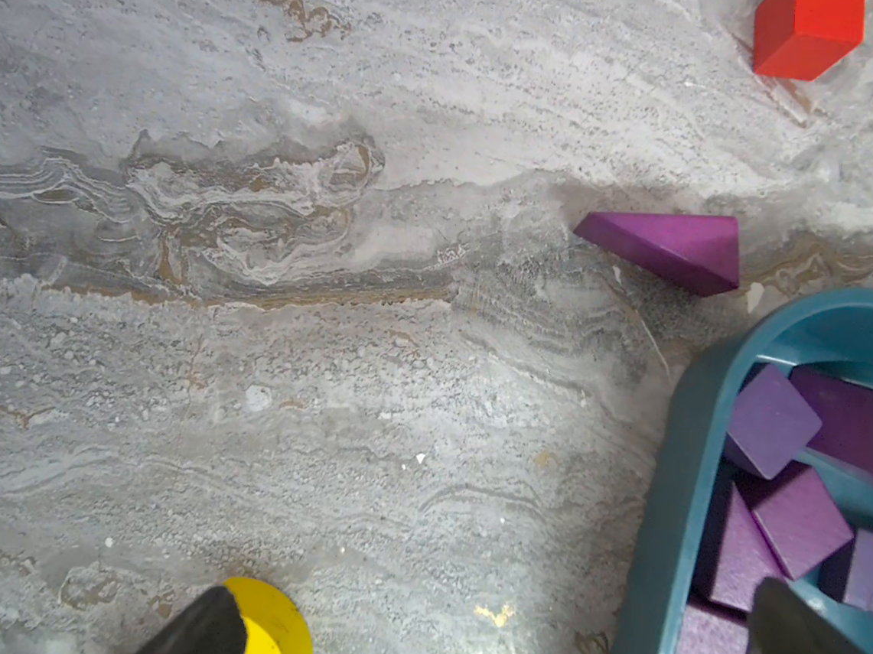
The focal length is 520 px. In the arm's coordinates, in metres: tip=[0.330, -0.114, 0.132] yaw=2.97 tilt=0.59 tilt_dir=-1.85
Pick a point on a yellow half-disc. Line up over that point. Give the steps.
Yellow half-disc: pixel (275, 648)
Spot straight below the gripper: (476, 480)
Gap right in the picture ~ -0.070 m
Gap up in the picture ~ -0.048 m
Picture right, in the arm's axes = (cos(yaw), sin(yaw)) = (cos(2.97), sin(2.97)) = (-0.985, 0.171)
Picture up, in the arm's axes = (-sin(yaw), cos(yaw)) = (-0.171, -0.985)
Move = gap right * picture right + gap up * picture up = -0.070 * (-0.985, 0.171) + (-0.048) * (-0.171, -0.985) = (0.077, 0.035) m
Goal = tip + move = (0.330, -0.114) + (0.077, 0.035) = (0.407, -0.079) m
Length of the move = sqrt(0.077**2 + 0.035**2) = 0.085 m
Lined up before the move (within 0.02 m)? 0.085 >= 0.02, so no
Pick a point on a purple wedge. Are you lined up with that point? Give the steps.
Purple wedge: pixel (672, 250)
Spot straight below the gripper: (476, 480)
Gap right in the picture ~ 0.072 m
Gap up in the picture ~ 0.083 m
Picture right, in the arm's axes = (cos(yaw), sin(yaw)) = (cos(2.97), sin(2.97)) = (-0.985, 0.171)
Picture up, in the arm's axes = (-sin(yaw), cos(yaw)) = (-0.171, -0.985)
Move = gap right * picture right + gap up * picture up = 0.072 * (-0.985, 0.171) + 0.083 * (-0.171, -0.985) = (-0.085, -0.069) m
Goal = tip + move = (0.330, -0.114) + (-0.085, -0.069) = (0.245, -0.183) m
Length of the move = sqrt((-0.085)**2 + (-0.069)**2) = 0.109 m
Lined up (within 0.02 m)? 0.109 >= 0.02, so no
